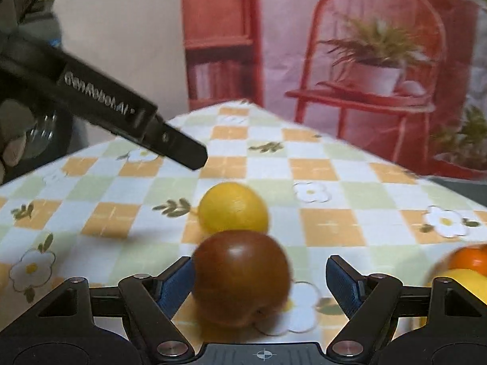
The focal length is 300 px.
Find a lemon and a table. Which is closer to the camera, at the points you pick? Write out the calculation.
Lemon: at (233, 207), depth ≈ 22.2 cm
Table: at (354, 192), depth ≈ 32.7 cm
Compare the depths: 22.2 < 32.7
Closer to the camera: lemon
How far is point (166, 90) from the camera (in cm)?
110.1
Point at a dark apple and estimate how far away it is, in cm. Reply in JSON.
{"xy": [242, 277], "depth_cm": 16.2}
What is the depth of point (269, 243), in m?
0.180
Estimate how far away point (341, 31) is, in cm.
68.9
